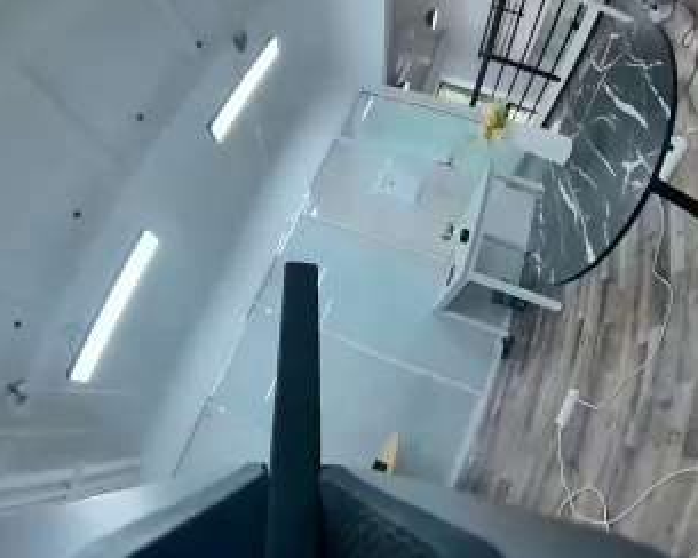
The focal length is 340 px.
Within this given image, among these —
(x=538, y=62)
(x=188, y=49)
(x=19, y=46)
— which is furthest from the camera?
(x=538, y=62)

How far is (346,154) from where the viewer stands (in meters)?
4.02

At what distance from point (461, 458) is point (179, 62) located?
15.321ft

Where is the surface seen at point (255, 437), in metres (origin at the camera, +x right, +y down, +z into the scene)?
(-0.850, 1.499, 2.957)

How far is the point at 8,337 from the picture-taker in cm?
195.7

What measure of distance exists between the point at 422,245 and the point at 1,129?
3.79 meters

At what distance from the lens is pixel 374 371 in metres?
3.19

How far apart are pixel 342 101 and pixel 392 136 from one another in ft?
2.79

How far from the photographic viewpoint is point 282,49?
4113 mm

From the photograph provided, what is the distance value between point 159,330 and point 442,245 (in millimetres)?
3032

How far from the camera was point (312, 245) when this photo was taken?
3.63 metres

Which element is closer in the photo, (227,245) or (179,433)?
(179,433)

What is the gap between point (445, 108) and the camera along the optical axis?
13.829 ft

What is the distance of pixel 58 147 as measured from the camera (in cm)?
204.5

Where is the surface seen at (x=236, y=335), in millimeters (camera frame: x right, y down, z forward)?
(-1117, 566, 3297)

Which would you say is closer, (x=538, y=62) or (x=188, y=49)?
(x=188, y=49)

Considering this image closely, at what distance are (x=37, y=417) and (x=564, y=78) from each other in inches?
248.94

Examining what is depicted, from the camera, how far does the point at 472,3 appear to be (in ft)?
20.64

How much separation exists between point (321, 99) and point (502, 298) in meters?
3.31

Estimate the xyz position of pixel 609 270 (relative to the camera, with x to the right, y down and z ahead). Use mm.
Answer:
(1522, -58, 1822)

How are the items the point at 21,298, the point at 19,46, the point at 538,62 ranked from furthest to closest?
the point at 538,62
the point at 21,298
the point at 19,46

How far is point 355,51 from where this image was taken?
4006mm

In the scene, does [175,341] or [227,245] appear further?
[227,245]
